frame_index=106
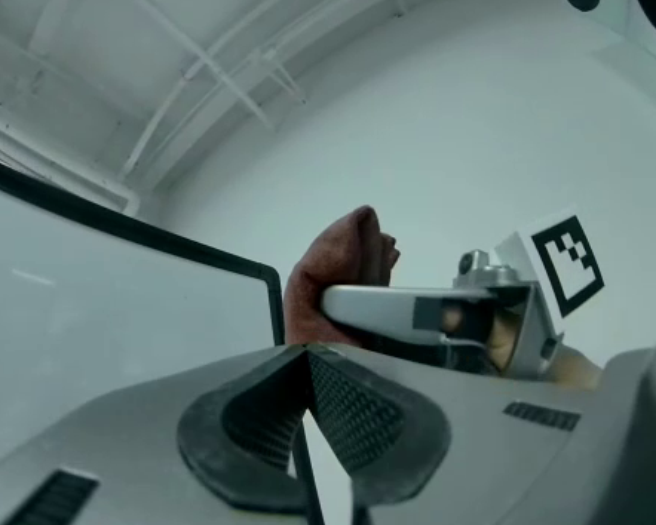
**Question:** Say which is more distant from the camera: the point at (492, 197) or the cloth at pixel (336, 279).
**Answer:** point at (492, 197)

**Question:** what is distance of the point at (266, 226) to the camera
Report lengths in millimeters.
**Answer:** 1108

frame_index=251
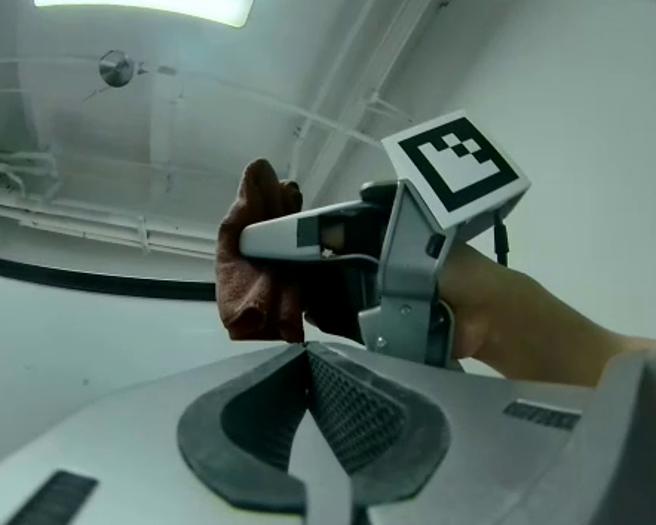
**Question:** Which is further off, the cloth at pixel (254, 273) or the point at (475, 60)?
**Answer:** point at (475, 60)

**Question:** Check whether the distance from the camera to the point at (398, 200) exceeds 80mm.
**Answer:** Yes

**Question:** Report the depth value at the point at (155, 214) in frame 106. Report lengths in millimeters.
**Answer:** 1823

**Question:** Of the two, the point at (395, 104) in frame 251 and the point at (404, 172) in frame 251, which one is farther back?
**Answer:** point at (395, 104) in frame 251

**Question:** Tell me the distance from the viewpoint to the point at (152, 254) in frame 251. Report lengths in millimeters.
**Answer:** 1662

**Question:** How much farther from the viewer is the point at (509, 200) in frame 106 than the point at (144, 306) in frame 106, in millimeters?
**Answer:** 512

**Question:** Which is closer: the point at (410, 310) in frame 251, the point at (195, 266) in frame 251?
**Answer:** point at (410, 310) in frame 251

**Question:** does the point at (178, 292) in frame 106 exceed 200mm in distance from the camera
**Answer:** No

